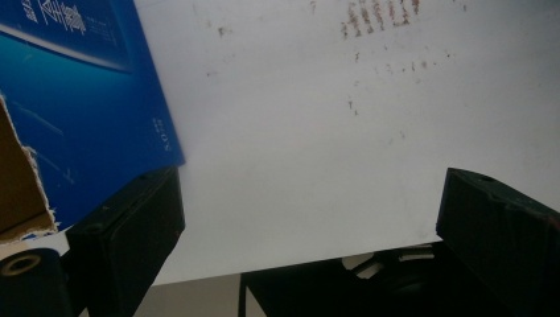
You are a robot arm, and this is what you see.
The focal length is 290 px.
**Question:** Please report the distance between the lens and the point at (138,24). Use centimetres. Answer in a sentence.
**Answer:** The distance between the lens and the point at (138,24) is 27.3 cm.

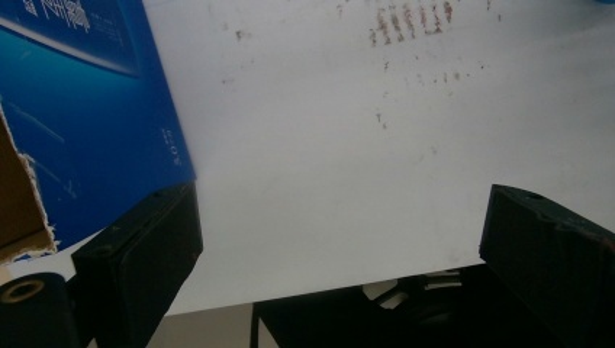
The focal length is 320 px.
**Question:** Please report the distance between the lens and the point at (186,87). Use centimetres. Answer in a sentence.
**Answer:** The distance between the lens and the point at (186,87) is 28.7 cm.

